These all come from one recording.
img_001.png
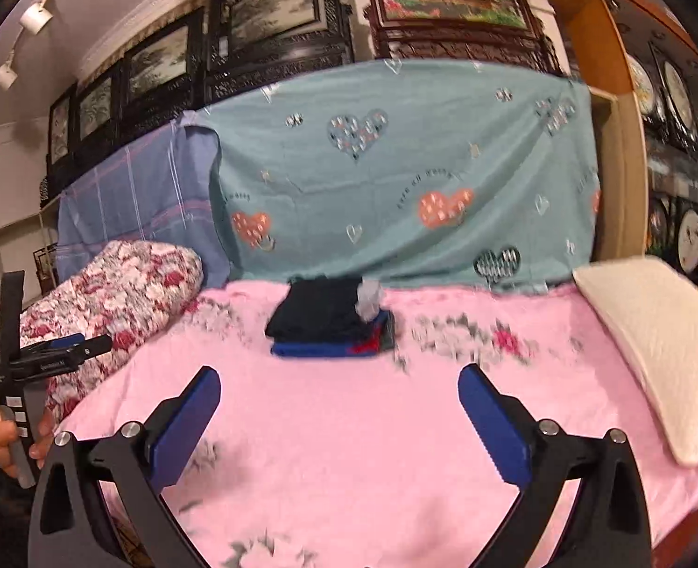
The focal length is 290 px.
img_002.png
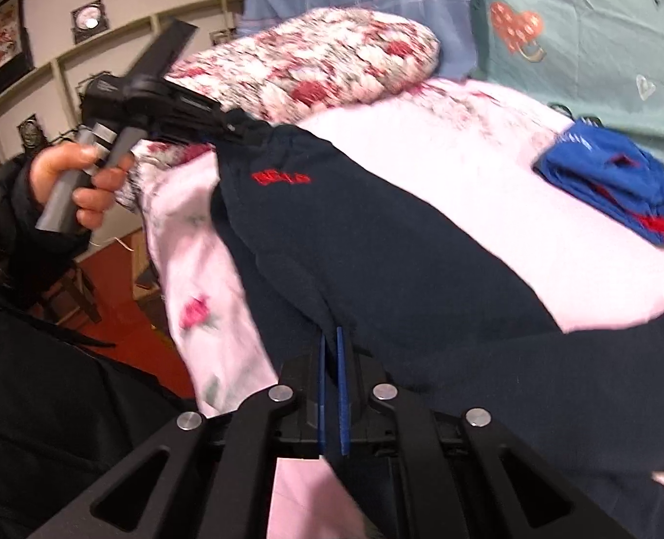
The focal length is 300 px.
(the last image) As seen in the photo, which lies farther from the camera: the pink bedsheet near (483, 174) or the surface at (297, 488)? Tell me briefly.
Looks like the pink bedsheet near (483, 174).
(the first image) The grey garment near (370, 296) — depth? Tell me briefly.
Somewhere near 55.5 cm.
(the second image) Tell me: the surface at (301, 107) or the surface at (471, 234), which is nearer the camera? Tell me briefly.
Looks like the surface at (471, 234).
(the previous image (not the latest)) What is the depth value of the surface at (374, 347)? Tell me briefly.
It's about 56.2 cm away.
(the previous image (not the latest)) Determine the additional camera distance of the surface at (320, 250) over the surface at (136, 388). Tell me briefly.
36.7 cm.
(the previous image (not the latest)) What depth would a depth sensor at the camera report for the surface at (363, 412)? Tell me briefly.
Depth: 44.0 cm.
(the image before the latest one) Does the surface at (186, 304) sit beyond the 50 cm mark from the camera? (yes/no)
yes
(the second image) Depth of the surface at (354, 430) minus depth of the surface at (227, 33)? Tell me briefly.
-152.5 cm, approximately.
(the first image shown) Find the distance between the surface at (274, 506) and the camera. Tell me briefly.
The depth is 27.7 cm.
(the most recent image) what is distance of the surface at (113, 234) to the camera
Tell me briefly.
150.3 cm from the camera.
